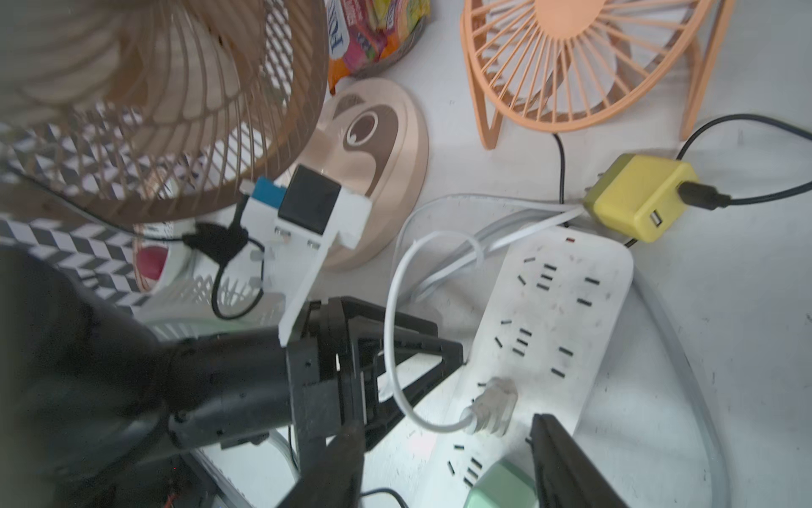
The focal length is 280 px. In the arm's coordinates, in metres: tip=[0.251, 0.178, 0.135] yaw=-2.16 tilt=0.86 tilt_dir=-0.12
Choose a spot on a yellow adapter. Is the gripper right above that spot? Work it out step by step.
Yellow adapter: at (632, 200)
Where the gripper would land: (492, 389)
Offset right in the image ~ 0.087 m
Offset up in the image ~ 0.099 m
Image right, in the arm's axes = (cos(yaw), sin(yaw)) = (cos(-2.16), sin(-2.16)) = (-0.556, -0.831)
Image up, in the arm's axes = (-sin(yaw), cos(yaw)) = (0.831, -0.556)
Move = offset right * image right + offset up * image up = 0.087 * (-0.556, -0.831) + 0.099 * (0.831, -0.556) = (0.034, -0.127) m
Goal = tip + move = (0.251, 0.178) + (0.034, -0.127) = (0.285, 0.051) m
Distance to move = sqrt(0.034**2 + (-0.127)**2) = 0.131 m
Lined up (within 0.02 m)? 0.131 >= 0.02, so no
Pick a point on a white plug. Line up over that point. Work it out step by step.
White plug: at (489, 411)
Where the gripper would land: (492, 389)
Offset right in the image ~ -0.001 m
Offset up in the image ~ -0.011 m
Image right, in the arm's axes = (cos(yaw), sin(yaw)) = (cos(-2.16), sin(-2.16)) = (-0.556, -0.831)
Image up, in the arm's axes = (-sin(yaw), cos(yaw)) = (0.831, -0.556)
Move = offset right * image right + offset up * image up = -0.001 * (-0.556, -0.831) + (-0.011) * (0.831, -0.556) = (-0.009, 0.007) m
Goal = tip + move = (0.251, 0.178) + (-0.009, 0.007) = (0.242, 0.185) m
Distance to move = sqrt((-0.009)**2 + 0.007**2) = 0.011 m
Lined up before the move (within 0.02 m)? 0.011 < 0.02, so yes
